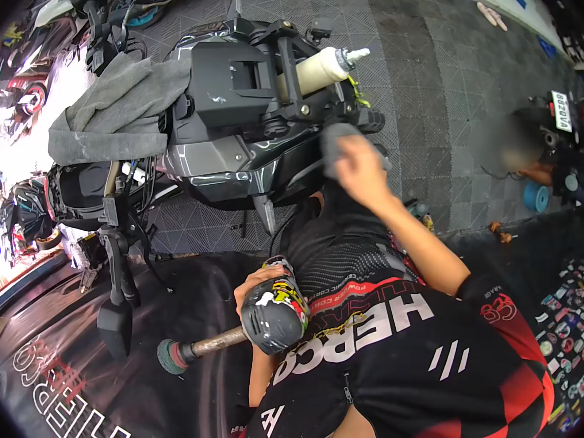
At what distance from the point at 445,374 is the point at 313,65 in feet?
1.420

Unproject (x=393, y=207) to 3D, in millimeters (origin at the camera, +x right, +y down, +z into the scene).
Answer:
(171, -19, 354)

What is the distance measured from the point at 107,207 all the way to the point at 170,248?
1.593 metres

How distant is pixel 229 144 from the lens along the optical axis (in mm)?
392

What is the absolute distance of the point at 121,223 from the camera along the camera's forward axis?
322mm

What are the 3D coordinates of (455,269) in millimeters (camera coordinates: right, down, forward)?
(267, 83, 292)

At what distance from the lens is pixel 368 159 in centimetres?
36.5

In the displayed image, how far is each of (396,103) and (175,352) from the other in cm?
152.3

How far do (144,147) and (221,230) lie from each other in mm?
1251

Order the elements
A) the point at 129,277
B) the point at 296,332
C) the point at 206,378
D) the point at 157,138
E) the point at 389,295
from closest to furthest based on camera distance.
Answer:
the point at 296,332 → the point at 389,295 → the point at 157,138 → the point at 129,277 → the point at 206,378

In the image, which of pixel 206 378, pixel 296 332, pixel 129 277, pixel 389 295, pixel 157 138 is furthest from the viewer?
pixel 206 378

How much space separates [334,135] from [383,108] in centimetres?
107.2

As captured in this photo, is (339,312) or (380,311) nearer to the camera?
(380,311)

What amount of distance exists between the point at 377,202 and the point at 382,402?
0.980 ft

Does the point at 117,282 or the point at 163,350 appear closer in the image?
the point at 163,350

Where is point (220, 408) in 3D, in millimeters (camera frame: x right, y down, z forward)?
(-214, 560, 465)

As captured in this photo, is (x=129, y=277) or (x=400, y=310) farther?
(x=129, y=277)

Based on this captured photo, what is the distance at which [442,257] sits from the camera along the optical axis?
304 millimetres

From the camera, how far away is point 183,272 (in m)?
1.313

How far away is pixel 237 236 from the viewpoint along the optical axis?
1.559 metres

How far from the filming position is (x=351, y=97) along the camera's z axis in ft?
1.773

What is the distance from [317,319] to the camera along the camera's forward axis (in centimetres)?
29.5

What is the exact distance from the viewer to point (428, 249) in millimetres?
316
